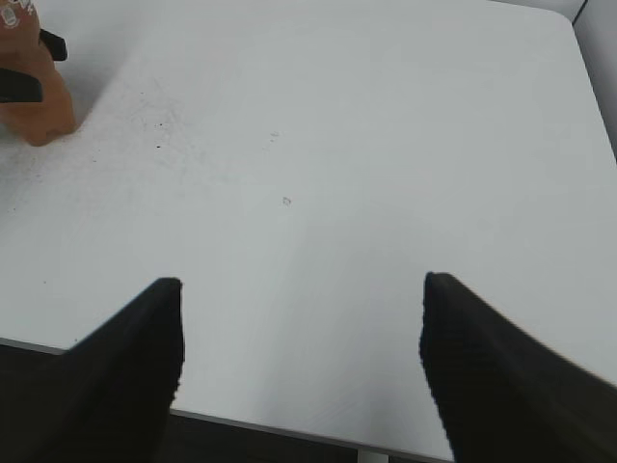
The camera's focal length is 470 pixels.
Please estimate how far the spot at (470,438) lies from the spot at (33,230). In centimetres, please. Return JSON.

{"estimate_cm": 38.8}

Relative to the camera, is the spot at (38,302) nearer than the bottle at (50,113)? Return JSON.

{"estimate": true}

Which is closer to the camera if you compare the spot at (33,230) and the spot at (470,438)? Return JSON.

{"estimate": "spot at (470,438)"}

